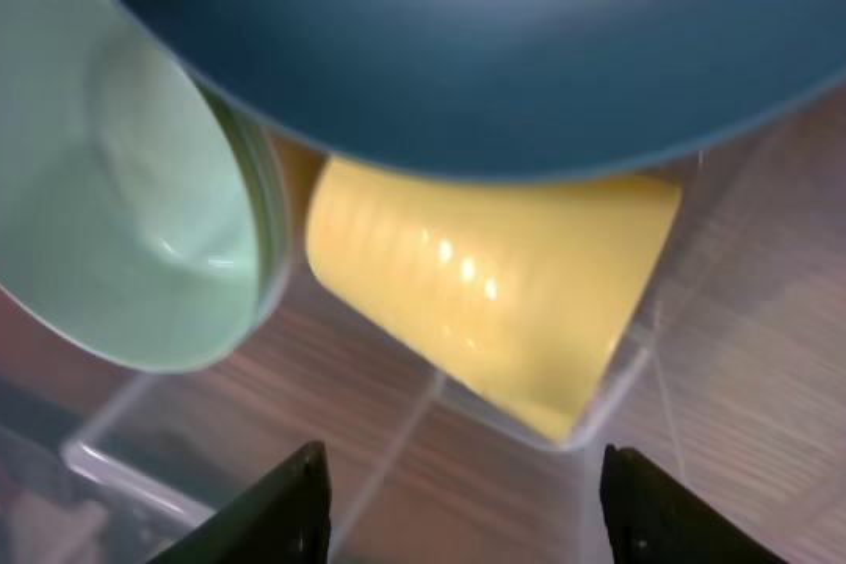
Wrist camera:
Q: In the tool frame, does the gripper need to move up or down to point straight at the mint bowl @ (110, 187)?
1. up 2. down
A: 1. up
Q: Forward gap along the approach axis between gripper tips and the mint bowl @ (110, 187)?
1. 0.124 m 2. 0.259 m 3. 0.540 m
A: 1. 0.124 m
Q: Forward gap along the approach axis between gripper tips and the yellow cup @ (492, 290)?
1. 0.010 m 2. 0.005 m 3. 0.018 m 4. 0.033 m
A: 4. 0.033 m
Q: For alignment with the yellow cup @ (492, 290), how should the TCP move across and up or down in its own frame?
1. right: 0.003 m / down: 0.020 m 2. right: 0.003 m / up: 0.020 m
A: 2. right: 0.003 m / up: 0.020 m
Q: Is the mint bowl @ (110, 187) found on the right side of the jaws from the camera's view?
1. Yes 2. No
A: 2. No
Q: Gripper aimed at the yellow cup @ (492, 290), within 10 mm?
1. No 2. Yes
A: 1. No
